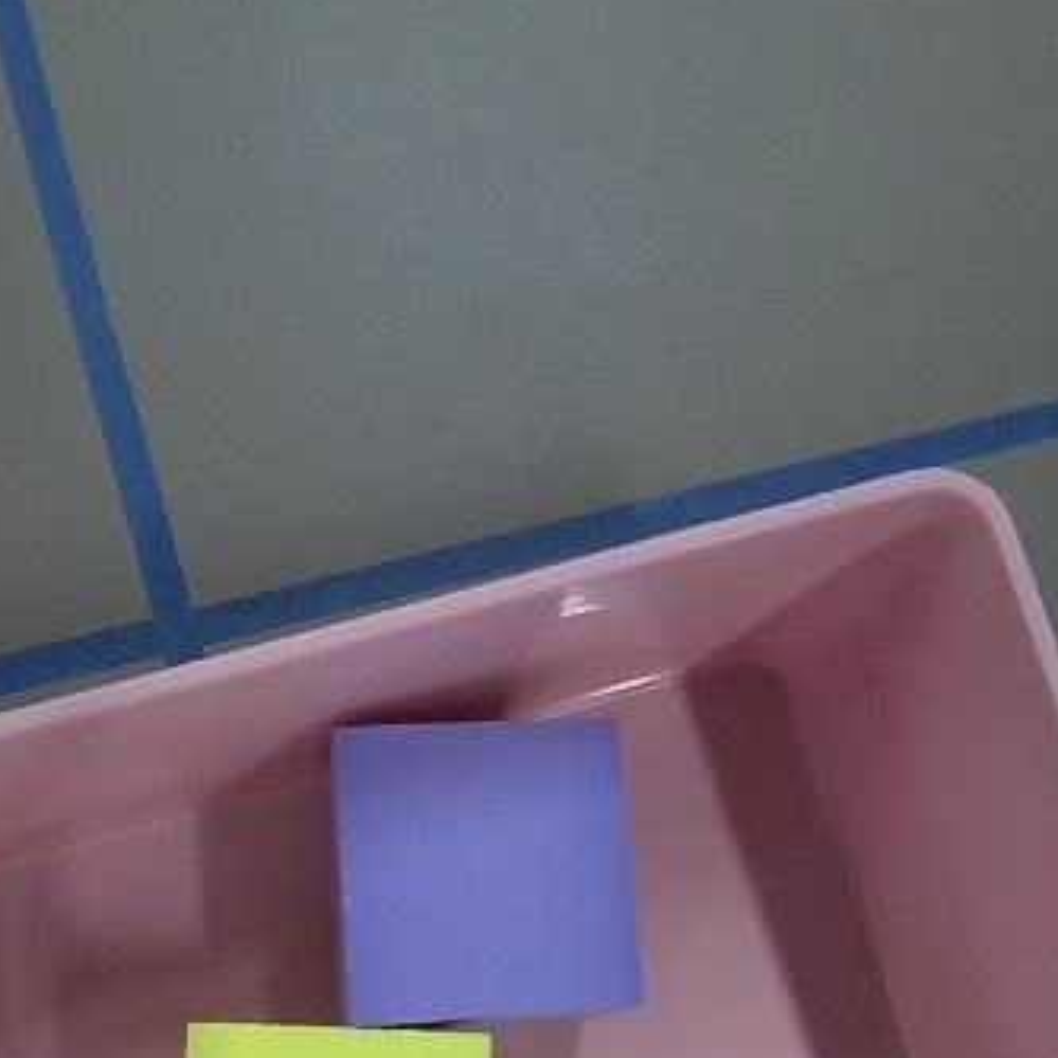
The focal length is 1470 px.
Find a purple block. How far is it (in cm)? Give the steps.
Pixel: (484, 830)
Edge pixels: (480, 727), (495, 1019)
Apparent span = √((495 − 480)² + (1019 − 727)²) = 292 px
Physical span ≈ 6.0 cm
Depth = focal length × physical span / apparent span = 1470 × 6.0 / 292 = 30.2 cm
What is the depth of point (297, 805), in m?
0.362
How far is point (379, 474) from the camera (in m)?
0.384
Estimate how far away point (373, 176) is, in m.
0.399
